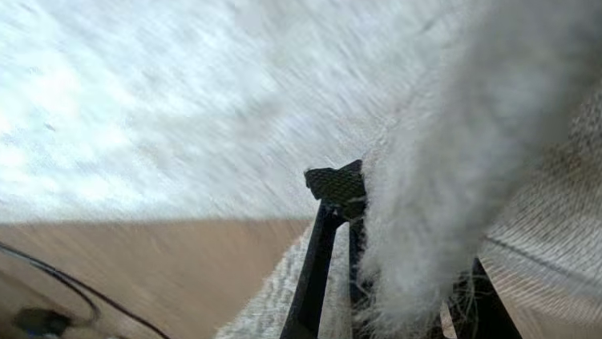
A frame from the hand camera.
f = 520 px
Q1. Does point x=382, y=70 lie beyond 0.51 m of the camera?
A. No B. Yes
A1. A

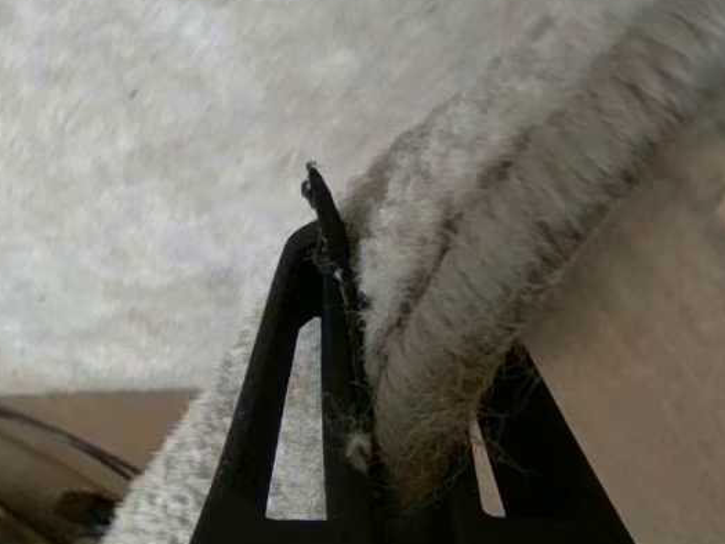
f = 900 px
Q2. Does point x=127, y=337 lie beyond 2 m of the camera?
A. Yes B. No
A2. B

